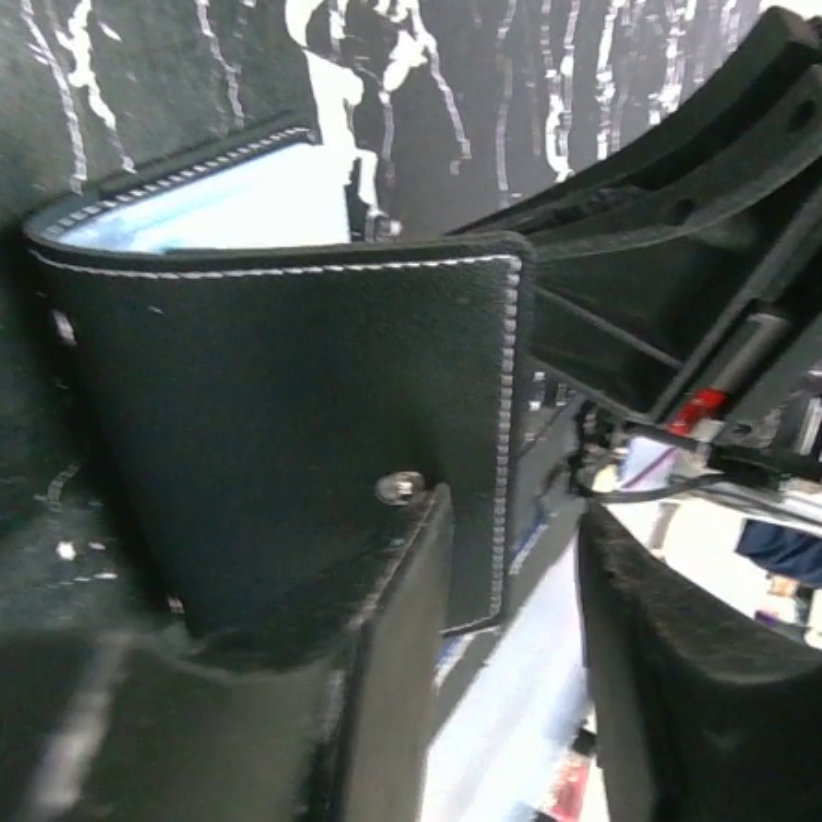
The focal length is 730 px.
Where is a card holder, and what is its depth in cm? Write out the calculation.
Pixel: (275, 365)
Opposite edges: (84, 380), (522, 373)
Size in pixels = √((522 − 84)² + (380 − 373)²) = 438 px
Real size ≈ 7.7 cm
Distance from the camera = focal length × real size ÷ size in pixels = 730 × 7.7 ÷ 438 = 12.8 cm
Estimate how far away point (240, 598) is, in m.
0.160
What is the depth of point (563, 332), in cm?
20.8
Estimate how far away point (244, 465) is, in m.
0.136
